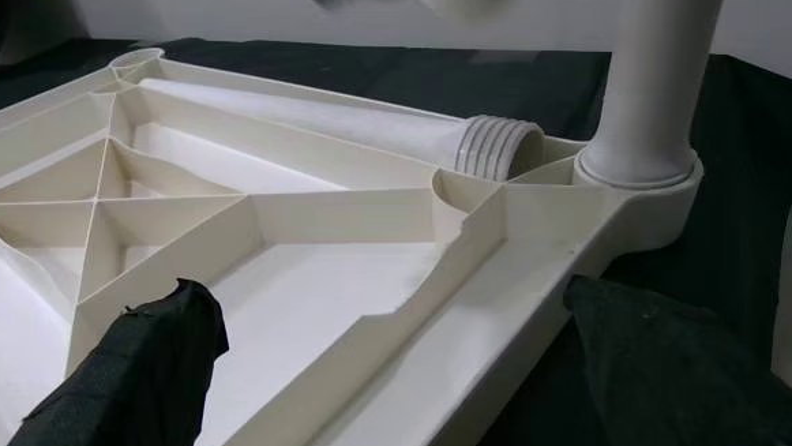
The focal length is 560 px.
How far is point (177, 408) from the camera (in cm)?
8.2
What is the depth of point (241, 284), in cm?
27.0
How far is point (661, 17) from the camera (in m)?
0.22
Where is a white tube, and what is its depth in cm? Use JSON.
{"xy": [638, 149], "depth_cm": 25.1}
